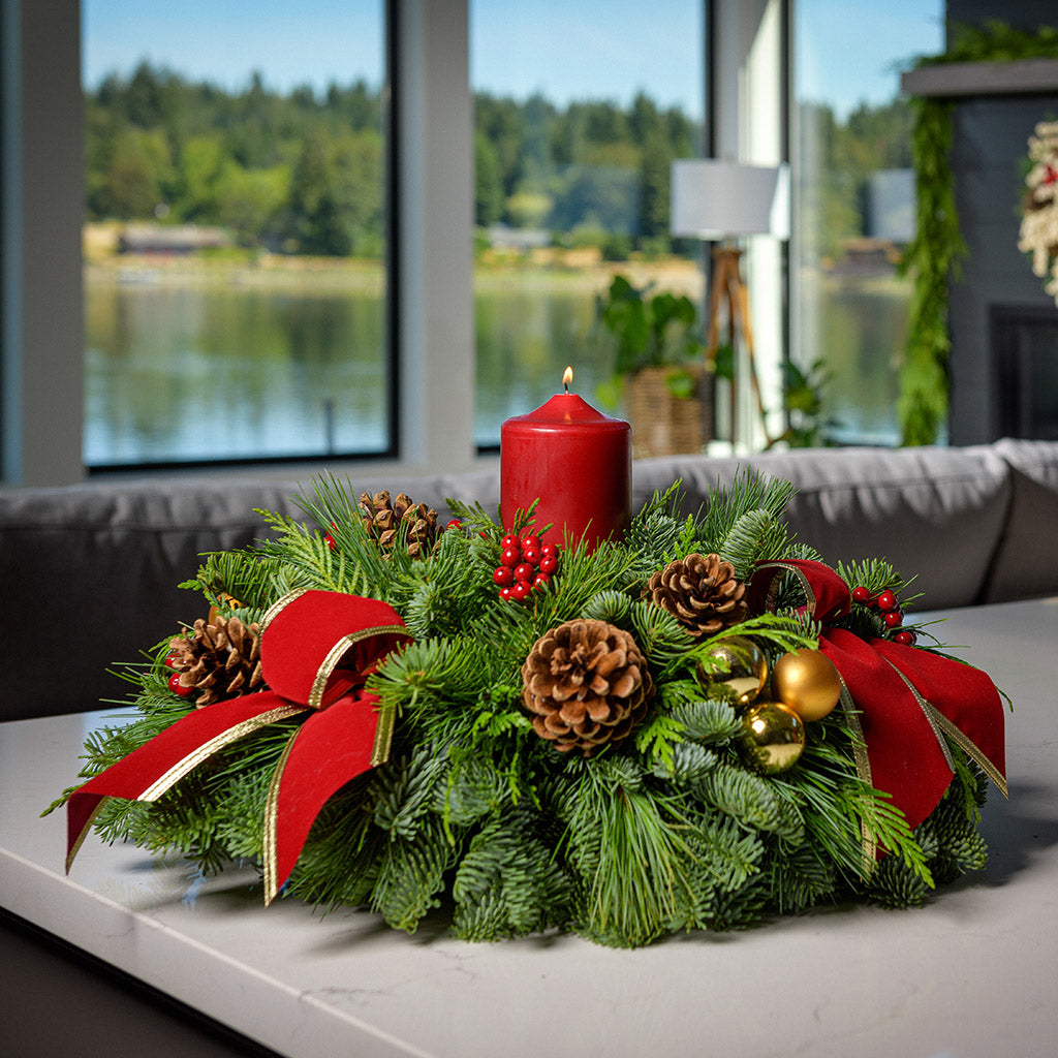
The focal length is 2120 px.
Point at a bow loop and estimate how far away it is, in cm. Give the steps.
Position in the image: (299, 686)
Endpoints: (67, 870), (406, 628)
Size in the image = sqrt((406 - 67)^2 + (870 - 628)^2) = 417 px
Actual size ≈ 23.4 cm
Distance from the camera = focal length * actual size / size in the image = 2120 * 23.4 / 417 = 119.0 cm
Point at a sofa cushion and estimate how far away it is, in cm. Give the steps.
Position in the image: (878, 505)
Endpoints: (636, 465), (999, 531)
Size in the image = sqrt((999 - 636)^2 + (531 - 465)^2) = 369 px
Actual size ≈ 57.2 cm
Distance from the camera = focal length * actual size / size in the image = 2120 * 57.2 / 369 = 328.6 cm
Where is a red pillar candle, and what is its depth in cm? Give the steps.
Position in the image: (567, 469)
Endpoints: (531, 411), (614, 538)
Size in the image = sqrt((614 - 531)^2 + (538 - 411)^2) = 152 px
Actual size ≈ 9.0 cm
Distance from the camera = focal length * actual size / size in the image = 2120 * 9.0 / 152 = 125.5 cm
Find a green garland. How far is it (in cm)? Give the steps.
Position in the image: (516, 785)
Endpoints: (134, 703), (978, 791)
Size in the image = sqrt((978 - 134)^2 + (791 - 703)^2) = 849 px
Actual size ≈ 46.6 cm
Distance from the camera = focal length * actual size / size in the image = 2120 * 46.6 / 849 = 116.4 cm
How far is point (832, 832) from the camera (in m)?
1.165
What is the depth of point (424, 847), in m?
1.155
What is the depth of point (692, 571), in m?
1.199
